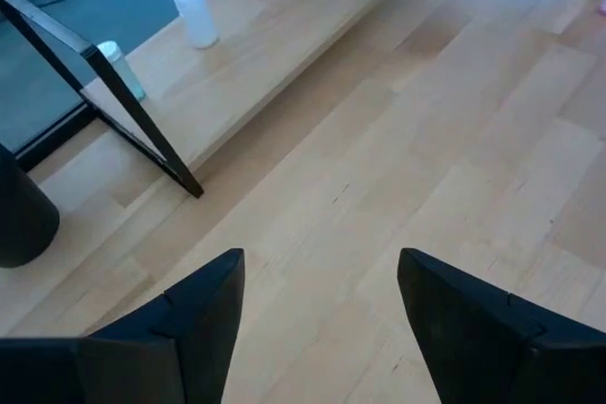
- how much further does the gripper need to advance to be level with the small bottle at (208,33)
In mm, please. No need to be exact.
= 362
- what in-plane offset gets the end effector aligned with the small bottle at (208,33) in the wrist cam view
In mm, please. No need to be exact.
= left by 103 and up by 100
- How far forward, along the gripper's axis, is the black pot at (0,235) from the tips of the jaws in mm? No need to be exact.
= 196
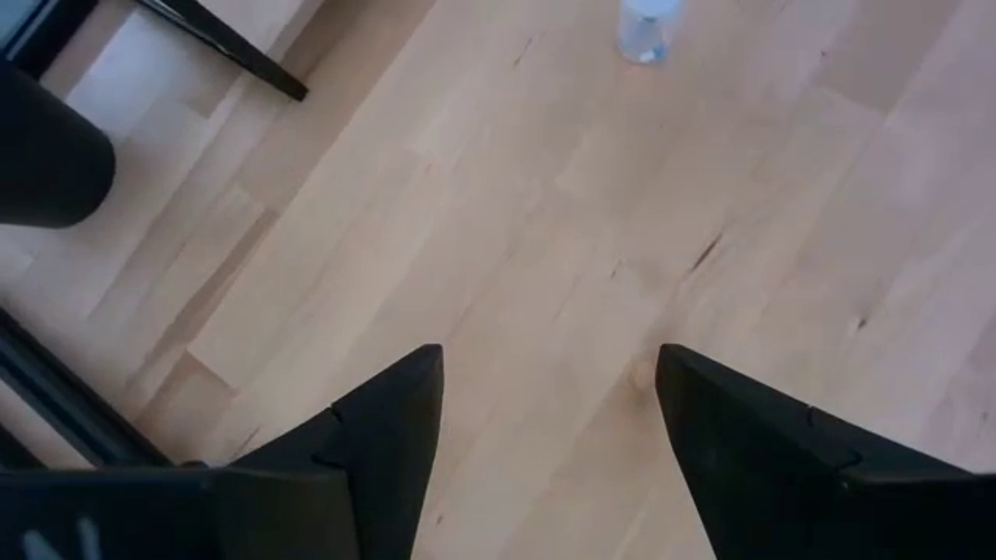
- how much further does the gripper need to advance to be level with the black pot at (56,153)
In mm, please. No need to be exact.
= 226
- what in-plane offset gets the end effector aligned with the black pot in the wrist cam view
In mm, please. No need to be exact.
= left by 292 and up by 26
